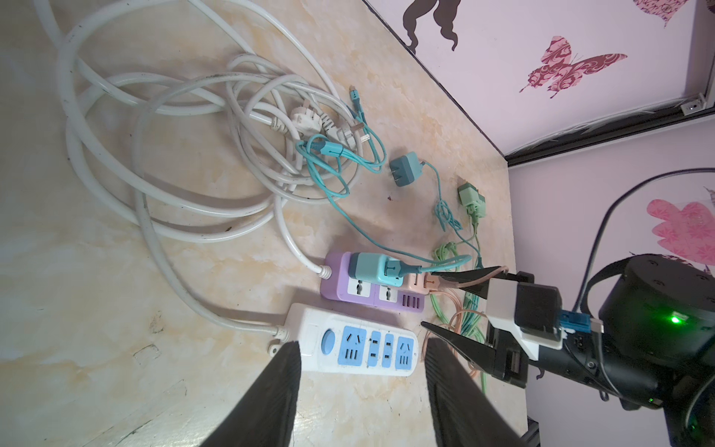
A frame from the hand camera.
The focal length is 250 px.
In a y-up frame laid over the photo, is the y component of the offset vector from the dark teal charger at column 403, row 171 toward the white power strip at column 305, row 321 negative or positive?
Negative.
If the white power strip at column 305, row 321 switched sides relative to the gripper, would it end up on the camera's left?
No.
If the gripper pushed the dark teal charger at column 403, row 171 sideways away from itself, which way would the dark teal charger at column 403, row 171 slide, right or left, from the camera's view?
Right.
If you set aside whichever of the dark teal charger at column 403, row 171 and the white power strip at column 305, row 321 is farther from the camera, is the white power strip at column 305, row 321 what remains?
Yes.
